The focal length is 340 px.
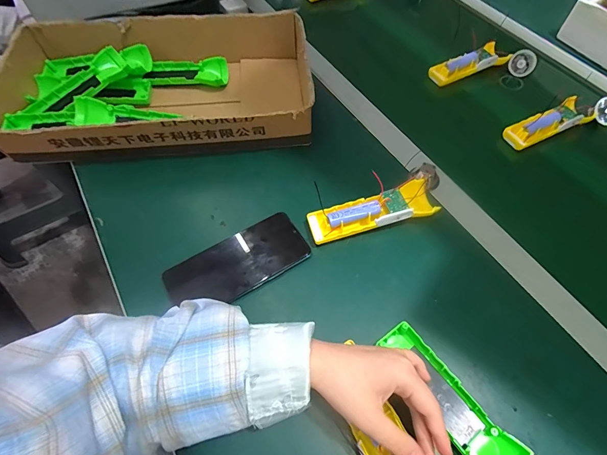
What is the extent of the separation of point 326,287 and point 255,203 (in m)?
0.15

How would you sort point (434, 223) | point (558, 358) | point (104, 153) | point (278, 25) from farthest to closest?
point (278, 25) → point (104, 153) → point (434, 223) → point (558, 358)

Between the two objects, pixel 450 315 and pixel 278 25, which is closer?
pixel 450 315

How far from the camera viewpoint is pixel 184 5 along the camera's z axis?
679 millimetres

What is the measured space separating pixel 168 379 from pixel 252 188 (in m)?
0.26

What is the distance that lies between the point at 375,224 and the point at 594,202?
32.7 cm

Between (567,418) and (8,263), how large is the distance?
1.52 meters

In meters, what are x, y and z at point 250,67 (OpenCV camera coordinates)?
(-0.090, -0.277, 0.601)

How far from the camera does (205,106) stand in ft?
1.88

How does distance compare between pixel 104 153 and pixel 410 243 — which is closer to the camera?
pixel 410 243

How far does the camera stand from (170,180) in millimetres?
479

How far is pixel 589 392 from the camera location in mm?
317

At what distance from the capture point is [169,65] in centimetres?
58.7

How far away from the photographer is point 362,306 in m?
0.38

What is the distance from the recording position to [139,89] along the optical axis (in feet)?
1.89

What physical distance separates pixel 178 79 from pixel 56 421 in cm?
49.2

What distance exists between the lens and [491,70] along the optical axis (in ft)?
2.10

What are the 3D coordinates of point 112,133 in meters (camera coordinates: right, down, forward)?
(-0.240, -0.118, 0.452)

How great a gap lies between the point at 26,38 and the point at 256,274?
490 mm

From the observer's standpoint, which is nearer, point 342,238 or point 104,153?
point 342,238

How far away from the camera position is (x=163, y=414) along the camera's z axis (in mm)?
277

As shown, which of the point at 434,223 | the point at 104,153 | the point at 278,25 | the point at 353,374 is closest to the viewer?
the point at 353,374

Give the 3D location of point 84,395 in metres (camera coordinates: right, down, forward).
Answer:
(-0.154, 0.119, 0.255)
